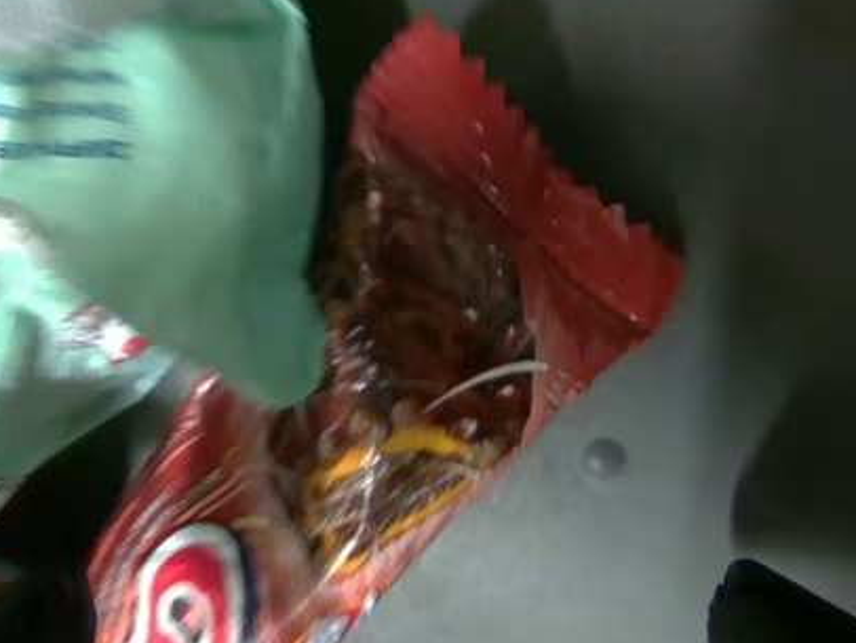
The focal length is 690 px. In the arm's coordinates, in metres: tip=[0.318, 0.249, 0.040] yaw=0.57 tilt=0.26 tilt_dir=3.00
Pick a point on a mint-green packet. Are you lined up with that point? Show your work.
Mint-green packet: at (57, 213)
Going straight down, the gripper lands at: (391, 597)
Offset right in the picture ≈ -0.028 m
Offset up in the picture ≈ 0.054 m
Picture right, in the arm's axes = (cos(yaw), sin(yaw)) = (cos(0.57), sin(0.57)) = (0.842, 0.540)
Picture up, in the arm's axes = (-sin(yaw), cos(yaw)) = (-0.540, 0.842)
Move = offset right * picture right + offset up * picture up = -0.028 * (0.842, 0.540) + 0.054 * (-0.540, 0.842) = (-0.053, 0.030) m
Target = tip + move = (0.318, 0.249) + (-0.053, 0.030) = (0.265, 0.279) m
Length of the move = sqrt((-0.053)^2 + 0.030^2) = 0.061 m
Lined up (within 0.02 m)? 0.061 >= 0.02, so no
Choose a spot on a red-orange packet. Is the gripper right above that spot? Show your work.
Red-orange packet: at (498, 283)
Going straight down, the gripper lands at: (391, 597)
Offset right in the picture ≈ 0.013 m
Offset up in the picture ≈ 0.044 m
Picture right, in the arm's axes = (cos(yaw), sin(yaw)) = (cos(0.57), sin(0.57)) = (0.842, 0.540)
Picture up, in the arm's axes = (-sin(yaw), cos(yaw)) = (-0.540, 0.842)
Move = offset right * picture right + offset up * picture up = 0.013 * (0.842, 0.540) + 0.044 * (-0.540, 0.842) = (-0.013, 0.044) m
Target = tip + move = (0.318, 0.249) + (-0.013, 0.044) = (0.305, 0.293) m
Length of the move = sqrt((-0.013)^2 + 0.044^2) = 0.046 m
Lined up (within 0.02 m)? 0.046 >= 0.02, so no
